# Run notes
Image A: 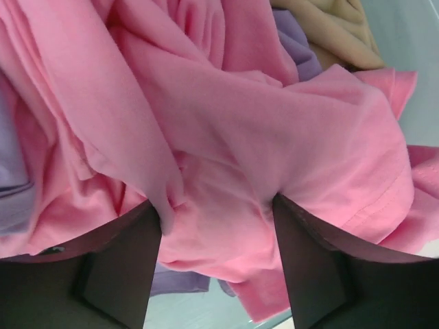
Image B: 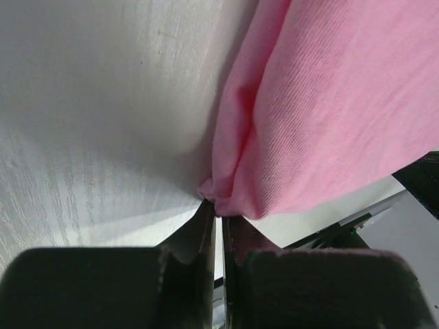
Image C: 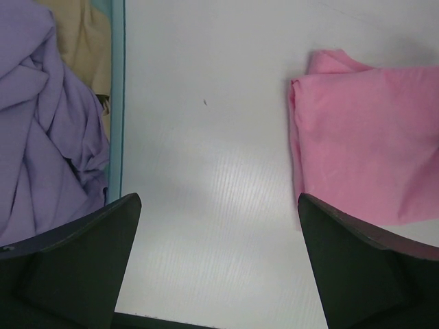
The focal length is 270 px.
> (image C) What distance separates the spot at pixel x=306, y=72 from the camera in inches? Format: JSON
{"value_in": 13.7}
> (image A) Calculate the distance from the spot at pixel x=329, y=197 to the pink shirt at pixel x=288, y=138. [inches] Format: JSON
{"value_in": 2.0}
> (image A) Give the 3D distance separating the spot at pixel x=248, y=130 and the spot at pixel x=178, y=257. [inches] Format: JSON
{"value_in": 3.5}
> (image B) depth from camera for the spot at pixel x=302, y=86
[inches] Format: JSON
{"value_in": 3.2}
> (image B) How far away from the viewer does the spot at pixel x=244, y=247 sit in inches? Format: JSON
{"value_in": 3.0}
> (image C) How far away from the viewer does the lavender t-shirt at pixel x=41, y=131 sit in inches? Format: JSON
{"value_in": 9.9}
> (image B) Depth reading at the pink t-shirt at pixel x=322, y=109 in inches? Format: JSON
{"value_in": 3.7}
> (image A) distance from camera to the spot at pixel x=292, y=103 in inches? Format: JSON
{"value_in": 5.0}
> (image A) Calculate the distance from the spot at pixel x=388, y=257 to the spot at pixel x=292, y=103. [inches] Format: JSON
{"value_in": 3.3}
